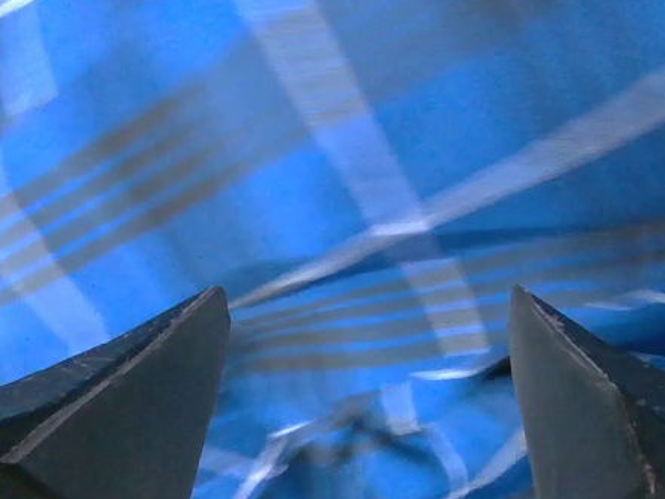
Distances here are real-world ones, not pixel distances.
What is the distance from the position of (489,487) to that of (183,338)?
178 millimetres

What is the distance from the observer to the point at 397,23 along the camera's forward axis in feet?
0.580

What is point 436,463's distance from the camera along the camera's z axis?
0.256 m

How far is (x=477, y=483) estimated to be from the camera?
250 mm

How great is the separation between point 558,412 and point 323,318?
5.42 inches

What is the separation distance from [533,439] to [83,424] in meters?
0.086

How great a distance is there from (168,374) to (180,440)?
0.016 metres

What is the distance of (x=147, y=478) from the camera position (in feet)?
0.346

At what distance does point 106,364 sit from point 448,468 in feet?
0.628

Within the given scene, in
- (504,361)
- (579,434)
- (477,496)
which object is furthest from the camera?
(477,496)

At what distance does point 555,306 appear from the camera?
0.677 feet

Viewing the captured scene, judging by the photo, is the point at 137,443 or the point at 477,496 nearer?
the point at 137,443

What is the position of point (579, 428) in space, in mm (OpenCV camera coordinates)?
(39, 28, 90)

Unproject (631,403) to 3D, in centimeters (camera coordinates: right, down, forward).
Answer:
(4.0, 2.1, 7.6)

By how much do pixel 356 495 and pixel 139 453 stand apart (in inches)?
7.81

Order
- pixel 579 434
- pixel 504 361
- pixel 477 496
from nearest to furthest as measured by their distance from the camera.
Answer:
pixel 579 434 → pixel 504 361 → pixel 477 496

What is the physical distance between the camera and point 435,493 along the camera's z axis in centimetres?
26.0

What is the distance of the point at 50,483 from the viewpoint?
77 mm

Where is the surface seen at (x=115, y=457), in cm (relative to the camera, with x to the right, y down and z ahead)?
(-3.3, 3.2, 9.4)

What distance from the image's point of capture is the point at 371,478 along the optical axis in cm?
27.2

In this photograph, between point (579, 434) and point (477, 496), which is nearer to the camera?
point (579, 434)

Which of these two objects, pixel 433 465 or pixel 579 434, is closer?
pixel 579 434

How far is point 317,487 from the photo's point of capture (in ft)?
0.927
